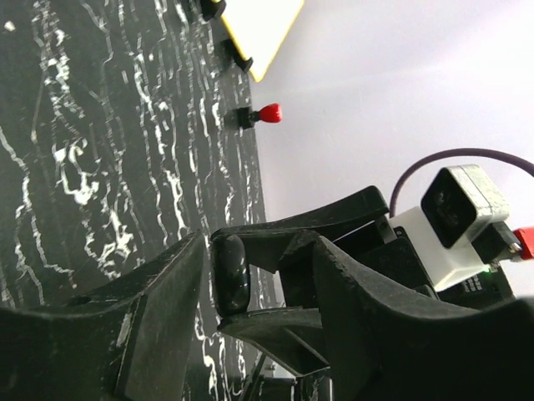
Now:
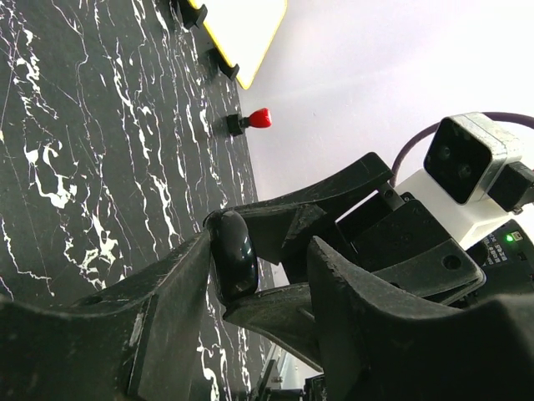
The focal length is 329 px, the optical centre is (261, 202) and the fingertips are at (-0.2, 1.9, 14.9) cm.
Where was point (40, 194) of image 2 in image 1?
[65, 191]
